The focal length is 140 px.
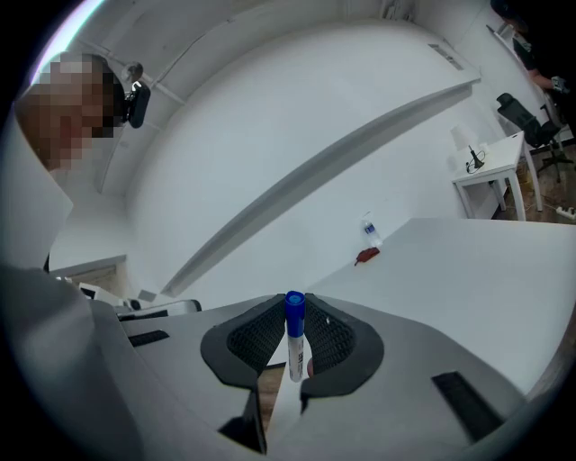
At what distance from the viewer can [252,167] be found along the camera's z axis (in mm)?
765

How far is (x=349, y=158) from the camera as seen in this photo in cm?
80.6

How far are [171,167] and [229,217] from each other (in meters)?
0.769

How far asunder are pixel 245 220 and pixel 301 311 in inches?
36.06

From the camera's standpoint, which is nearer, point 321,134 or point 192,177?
point 321,134

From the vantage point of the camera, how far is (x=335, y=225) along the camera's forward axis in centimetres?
86.9

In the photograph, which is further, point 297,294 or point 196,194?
point 196,194

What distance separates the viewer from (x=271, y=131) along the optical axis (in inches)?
28.93

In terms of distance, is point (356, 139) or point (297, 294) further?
point (356, 139)

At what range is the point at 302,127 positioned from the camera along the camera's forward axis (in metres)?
0.704

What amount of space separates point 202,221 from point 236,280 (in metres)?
0.533

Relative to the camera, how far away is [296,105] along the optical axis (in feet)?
2.301

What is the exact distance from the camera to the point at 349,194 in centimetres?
83.3

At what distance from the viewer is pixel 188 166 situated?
846 millimetres

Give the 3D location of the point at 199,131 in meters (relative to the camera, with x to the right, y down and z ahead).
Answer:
(-0.709, -0.749, 0.815)

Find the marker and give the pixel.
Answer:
(294, 347)

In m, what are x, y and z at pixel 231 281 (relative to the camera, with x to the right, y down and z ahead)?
(-0.482, 0.445, 1.031)

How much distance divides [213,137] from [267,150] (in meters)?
0.459
